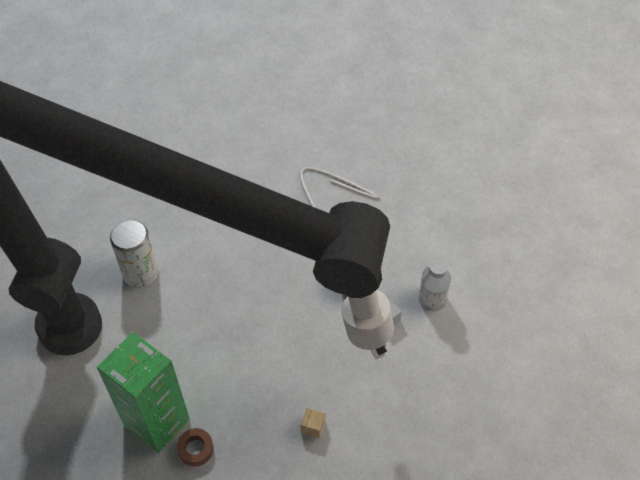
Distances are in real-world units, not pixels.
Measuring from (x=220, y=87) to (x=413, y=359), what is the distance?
29.10 inches

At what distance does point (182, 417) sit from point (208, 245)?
0.355 meters

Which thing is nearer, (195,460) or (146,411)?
(146,411)

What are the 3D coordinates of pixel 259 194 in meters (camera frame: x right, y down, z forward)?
(-0.075, -0.057, 1.120)

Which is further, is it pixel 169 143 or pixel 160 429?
pixel 169 143

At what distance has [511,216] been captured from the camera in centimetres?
169.8

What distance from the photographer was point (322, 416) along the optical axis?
1436 millimetres

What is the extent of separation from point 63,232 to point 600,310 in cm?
98.7

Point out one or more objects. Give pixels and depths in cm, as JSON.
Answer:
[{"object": "box", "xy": [144, 391], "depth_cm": 127.9}]

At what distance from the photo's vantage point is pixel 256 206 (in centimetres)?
111.4

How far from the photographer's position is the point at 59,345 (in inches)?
59.52

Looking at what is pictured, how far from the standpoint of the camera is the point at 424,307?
1582mm

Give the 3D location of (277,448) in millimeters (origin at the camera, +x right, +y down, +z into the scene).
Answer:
(-68, 333, 1440)

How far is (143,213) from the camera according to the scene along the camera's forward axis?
1711 mm

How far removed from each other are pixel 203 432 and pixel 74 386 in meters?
0.243

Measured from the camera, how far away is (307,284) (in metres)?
1.616

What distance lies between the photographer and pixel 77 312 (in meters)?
1.503

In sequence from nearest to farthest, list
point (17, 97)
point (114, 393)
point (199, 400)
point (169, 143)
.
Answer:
point (17, 97), point (114, 393), point (199, 400), point (169, 143)
